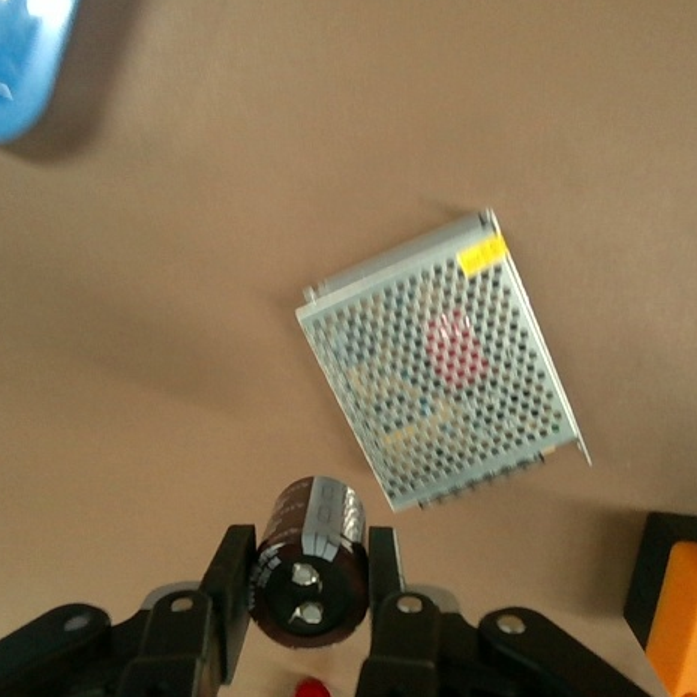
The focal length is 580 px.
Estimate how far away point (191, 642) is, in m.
0.10
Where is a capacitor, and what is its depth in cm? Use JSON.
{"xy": [309, 573], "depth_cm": 13.7}
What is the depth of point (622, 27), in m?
0.26
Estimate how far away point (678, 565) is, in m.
0.28
